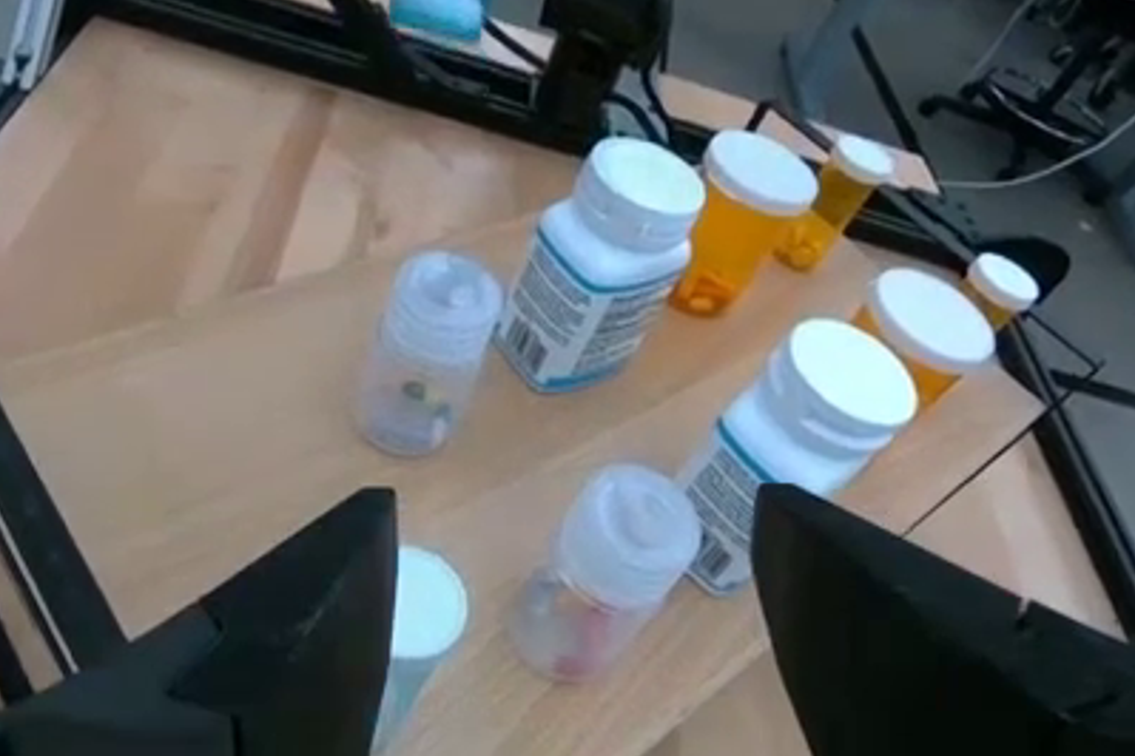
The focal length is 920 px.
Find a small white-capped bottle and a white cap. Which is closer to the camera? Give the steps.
Small white-capped bottle: pixel (419, 373), depth ≈ 26.0 cm
White cap: pixel (755, 169), depth ≈ 34.6 cm
Compare the depths: 26.0 < 34.6
Closer: small white-capped bottle
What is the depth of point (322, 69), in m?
0.676
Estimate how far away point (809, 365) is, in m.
0.245
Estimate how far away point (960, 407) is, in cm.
38.9
